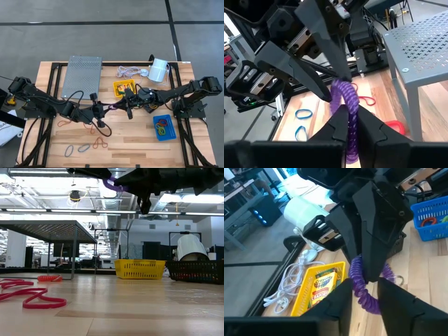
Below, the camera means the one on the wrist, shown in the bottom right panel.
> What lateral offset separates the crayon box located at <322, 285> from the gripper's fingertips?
8.2 centimeters to the left, roughly.
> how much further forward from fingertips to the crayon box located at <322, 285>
Roughly 24.4 centimeters.
